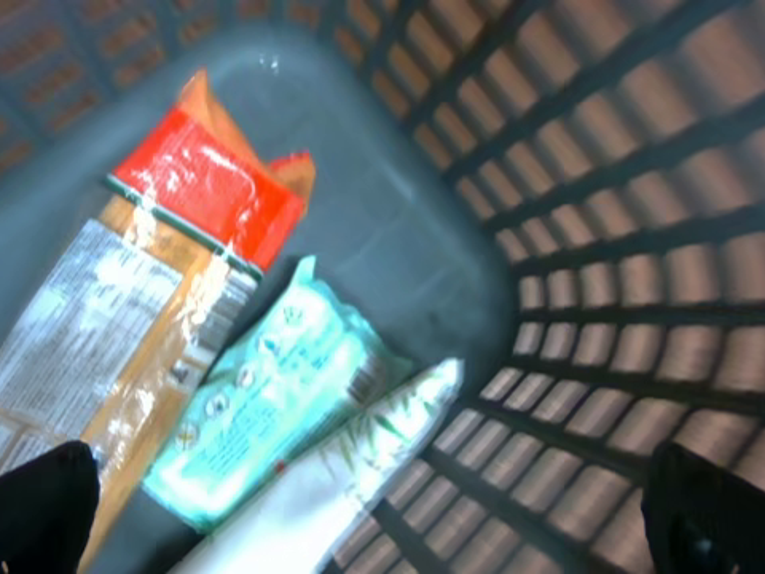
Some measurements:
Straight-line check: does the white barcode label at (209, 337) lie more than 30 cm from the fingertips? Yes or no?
no
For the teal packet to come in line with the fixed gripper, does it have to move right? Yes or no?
yes
